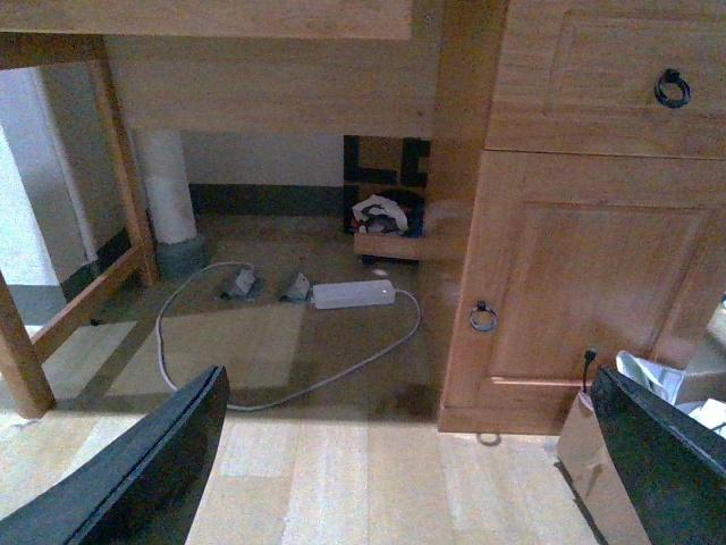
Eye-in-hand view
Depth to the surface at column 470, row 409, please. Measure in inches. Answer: I'd say 31.3 inches.
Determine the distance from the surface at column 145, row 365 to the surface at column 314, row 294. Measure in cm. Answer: Roughly 40.3 centimetres.
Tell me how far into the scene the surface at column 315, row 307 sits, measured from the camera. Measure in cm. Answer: Around 109.8 centimetres.
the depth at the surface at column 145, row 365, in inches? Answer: The depth is 36.1 inches.
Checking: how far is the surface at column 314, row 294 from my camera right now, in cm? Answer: The camera is 111.2 centimetres from the surface at column 314, row 294.
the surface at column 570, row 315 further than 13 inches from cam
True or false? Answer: True
